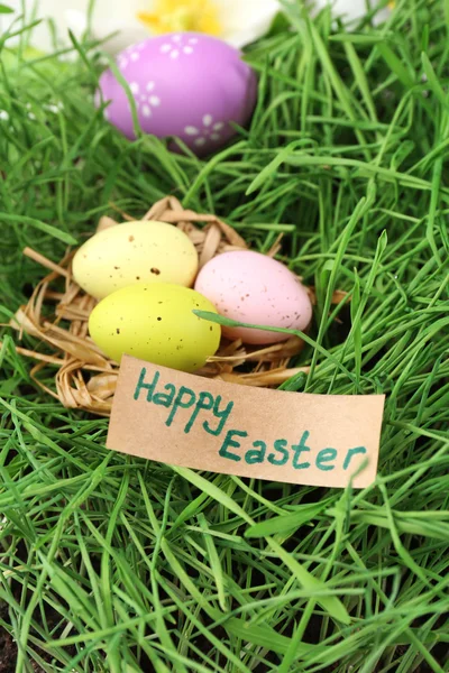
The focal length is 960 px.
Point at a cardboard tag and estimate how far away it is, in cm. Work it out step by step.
Position in the image: (244, 427)
Edge pixels: (113, 407), (378, 448)
Span in the image = √((378 − 113)² + (448 − 407)²) = 268 px
Actual span ≈ 6.6 cm
Distance from the camera = focal length × actual span / span in the image = 960 × 6.6 / 268 = 23.6 cm
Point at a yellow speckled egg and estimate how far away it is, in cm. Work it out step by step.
Position in the image: (156, 325)
Edge pixels: (90, 316), (219, 334)
Span in the image = √((219 − 90)² + (334 − 316)²) = 130 px
Actual span ≈ 3.5 cm
Distance from the camera = focal length × actual span / span in the image = 960 × 3.5 / 130 = 25.8 cm
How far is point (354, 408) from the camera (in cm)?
22.8
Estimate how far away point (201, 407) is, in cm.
23.6
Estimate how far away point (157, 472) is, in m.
0.245
